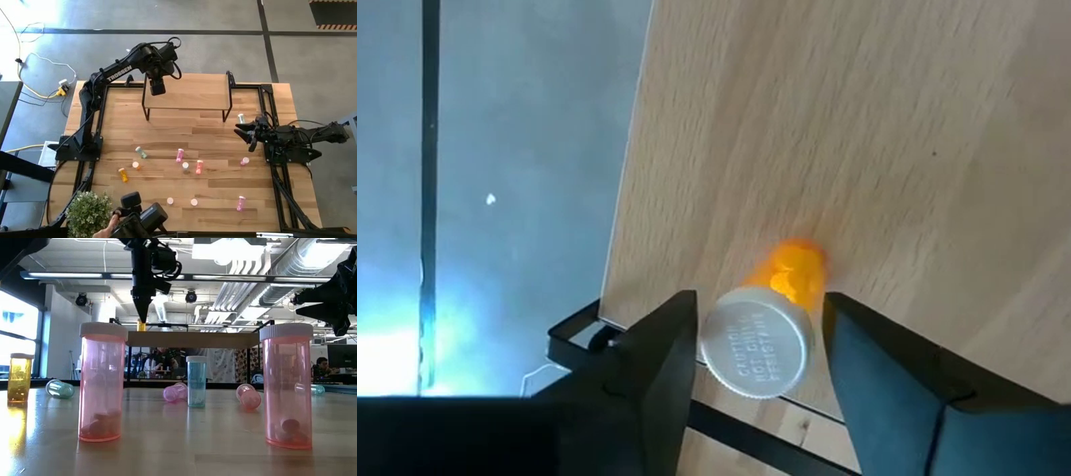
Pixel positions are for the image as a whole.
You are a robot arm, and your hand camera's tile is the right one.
estimated width of the pale cap at (757,344) (meters): 0.026
